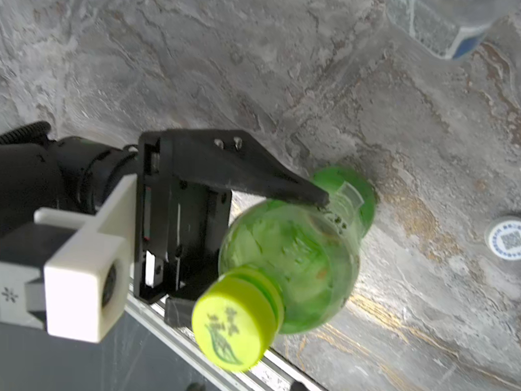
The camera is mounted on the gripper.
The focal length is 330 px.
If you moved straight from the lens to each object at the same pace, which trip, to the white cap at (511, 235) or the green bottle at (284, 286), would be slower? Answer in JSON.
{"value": "the white cap"}
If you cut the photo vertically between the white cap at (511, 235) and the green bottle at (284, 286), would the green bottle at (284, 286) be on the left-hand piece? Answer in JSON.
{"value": "yes"}
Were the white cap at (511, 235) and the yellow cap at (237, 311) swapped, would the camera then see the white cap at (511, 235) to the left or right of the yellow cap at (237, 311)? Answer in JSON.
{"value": "left"}
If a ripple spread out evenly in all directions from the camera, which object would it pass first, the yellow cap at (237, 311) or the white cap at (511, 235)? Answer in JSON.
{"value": "the yellow cap"}
